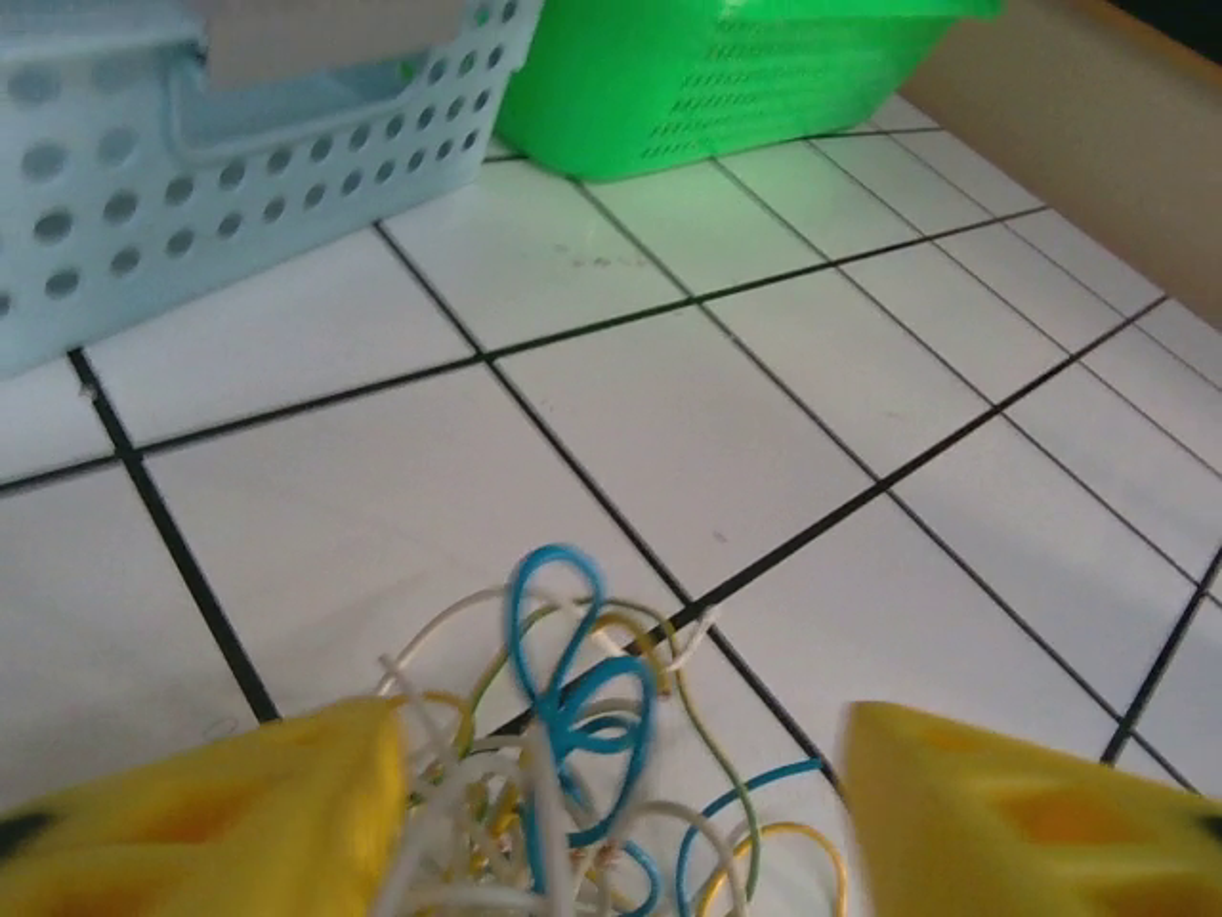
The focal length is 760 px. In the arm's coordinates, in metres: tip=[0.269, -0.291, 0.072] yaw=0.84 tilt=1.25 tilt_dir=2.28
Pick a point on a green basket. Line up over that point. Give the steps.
Green basket: pixel (726, 77)
Going straight down, the gripper lands at: (523, 843)
Gap right in the image ≈ 0.053 m
Gap up in the image ≈ 0.287 m
Image right, in the arm's axes = (cos(yaw), sin(yaw)) = (cos(0.84), sin(0.84)) = (0.667, 0.745)
Image up, in the arm's axes = (-sin(yaw), cos(yaw)) = (-0.745, 0.667)
Move = gap right · image right + gap up · image up = 0.053 · (0.667, 0.745) + 0.287 · (-0.745, 0.667) = (-0.178, 0.231) m
Target = tip + move = (0.269, -0.291) + (-0.178, 0.231) = (0.091, -0.060) m
Distance to move = √((-0.178)² + 0.231²) = 0.292 m
Already lined up (within 0.02 m)? 0.292 ≥ 0.02, so no
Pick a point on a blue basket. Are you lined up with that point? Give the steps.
Blue basket: pixel (230, 153)
Going straight down, the gripper lands at: (523, 843)
Gap right in the image ≈ -0.090 m
Gap up in the image ≈ 0.137 m
Image right, in the arm's axes = (cos(yaw), sin(yaw)) = (cos(0.84), sin(0.84)) = (0.667, 0.745)
Image up, in the arm's axes = (-sin(yaw), cos(yaw)) = (-0.745, 0.667)
Move = gap right · image right + gap up · image up = -0.090 · (0.667, 0.745) + 0.137 · (-0.745, 0.667) = (-0.162, 0.024) m
Target = tip + move = (0.269, -0.291) + (-0.162, 0.024) = (0.107, -0.267) m
Distance to move = √((-0.162)² + 0.024²) = 0.164 m
Lined up (within 0.02 m)? 0.164 ≥ 0.02, so no
